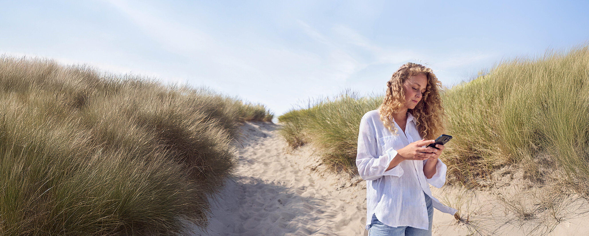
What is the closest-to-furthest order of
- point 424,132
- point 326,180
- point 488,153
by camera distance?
1. point 424,132
2. point 488,153
3. point 326,180

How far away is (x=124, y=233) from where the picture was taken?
2.51 m

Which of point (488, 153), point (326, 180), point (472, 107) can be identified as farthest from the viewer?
point (326, 180)

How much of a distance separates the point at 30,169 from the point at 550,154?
5.26 metres

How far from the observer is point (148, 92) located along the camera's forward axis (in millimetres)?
6531

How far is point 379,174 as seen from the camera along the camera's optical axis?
64.3 inches

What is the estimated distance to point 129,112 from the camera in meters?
4.27

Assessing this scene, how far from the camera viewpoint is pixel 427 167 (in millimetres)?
1893

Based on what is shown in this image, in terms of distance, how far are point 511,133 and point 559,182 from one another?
74 cm

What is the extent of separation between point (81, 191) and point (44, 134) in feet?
2.41

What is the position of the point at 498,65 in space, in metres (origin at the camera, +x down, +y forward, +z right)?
(-1.20, 6.23, 4.71)

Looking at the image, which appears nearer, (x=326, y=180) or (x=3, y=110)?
(x=3, y=110)

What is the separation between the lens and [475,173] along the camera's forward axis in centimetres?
379

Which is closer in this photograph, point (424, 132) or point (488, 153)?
point (424, 132)

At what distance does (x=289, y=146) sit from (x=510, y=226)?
571 centimetres

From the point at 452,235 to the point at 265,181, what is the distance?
348 cm

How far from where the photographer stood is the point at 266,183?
18.3ft

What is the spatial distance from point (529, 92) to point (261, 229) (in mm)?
4297

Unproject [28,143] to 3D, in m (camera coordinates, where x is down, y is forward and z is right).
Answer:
(0.21, 2.28, -2.24)

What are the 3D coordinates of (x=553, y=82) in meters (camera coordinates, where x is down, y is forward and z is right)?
(-0.51, 3.82, 3.65)

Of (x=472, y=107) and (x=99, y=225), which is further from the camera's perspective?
(x=472, y=107)

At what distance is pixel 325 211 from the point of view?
443 centimetres

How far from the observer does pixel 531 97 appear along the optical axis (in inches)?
148
